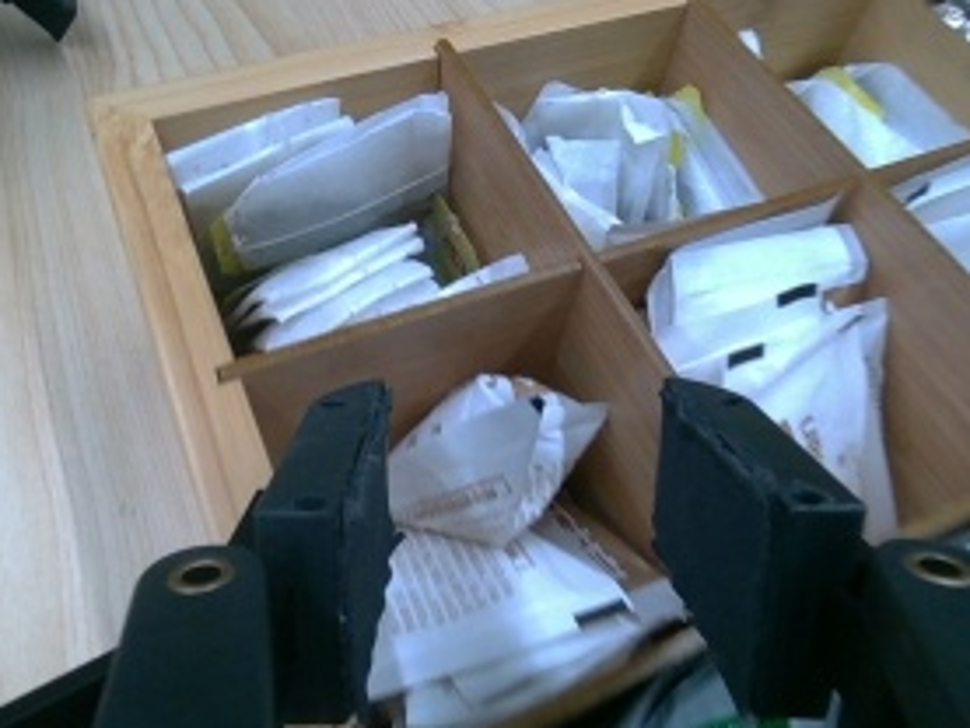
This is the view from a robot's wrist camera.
the white sachet at 492,453 grip opening: 2.9 centimeters
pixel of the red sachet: Not in this picture
